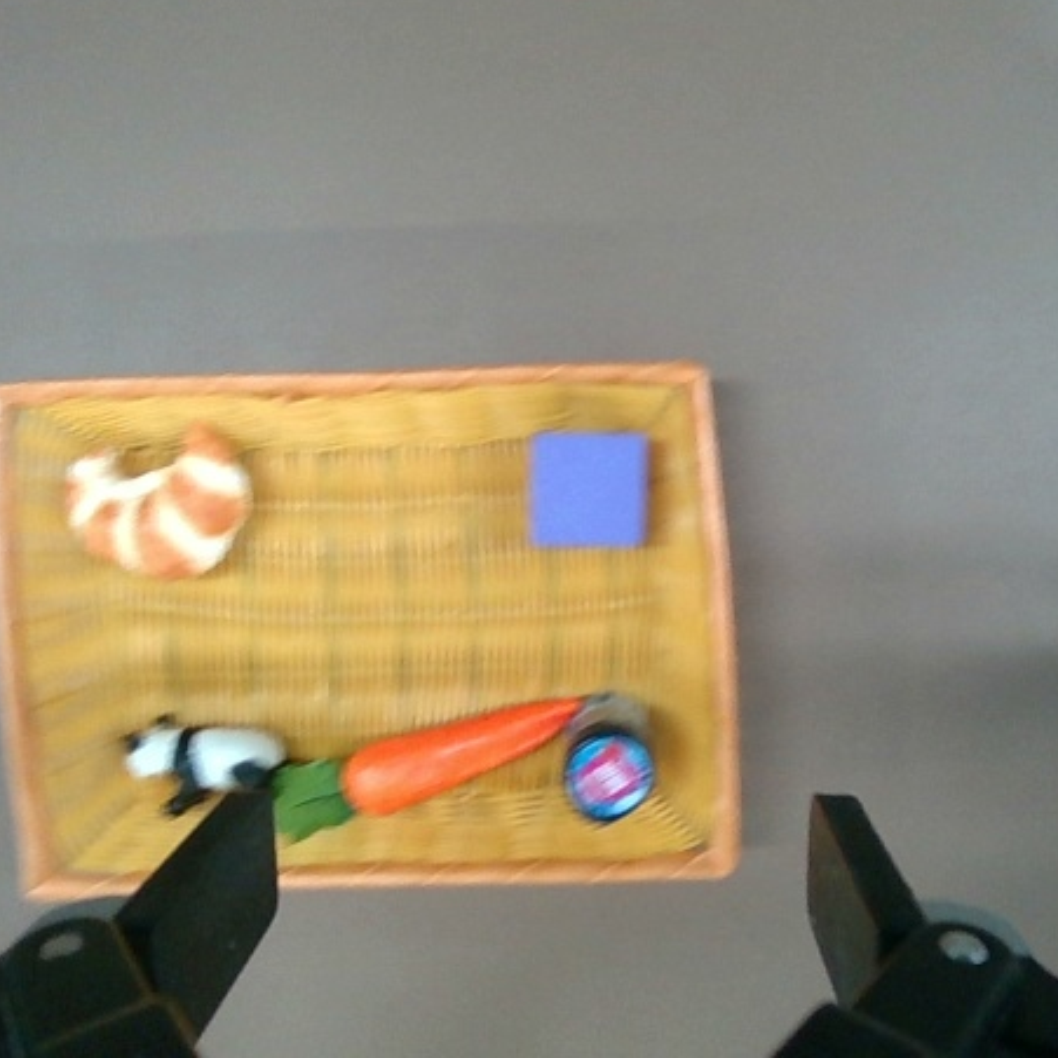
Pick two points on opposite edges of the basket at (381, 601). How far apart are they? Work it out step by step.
Physical span ~ 27.8 cm
Opposite edges: (351, 377), (367, 883)
Span in pixels = sqrt((367 - 351)**2 + (883 - 377)**2) = 506 px
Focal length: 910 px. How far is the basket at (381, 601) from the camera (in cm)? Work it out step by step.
Depth = focal length * physical span / span in pixels = 910 * 27.8 / 506 = 50.0 cm
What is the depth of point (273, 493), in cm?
54.9
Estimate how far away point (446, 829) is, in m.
0.53
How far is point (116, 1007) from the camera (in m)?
0.09
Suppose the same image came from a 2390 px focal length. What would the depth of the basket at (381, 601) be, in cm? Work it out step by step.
Depth = focal length * physical span / span in pixels = 2390 * 27.8 / 506 = 131.3 cm
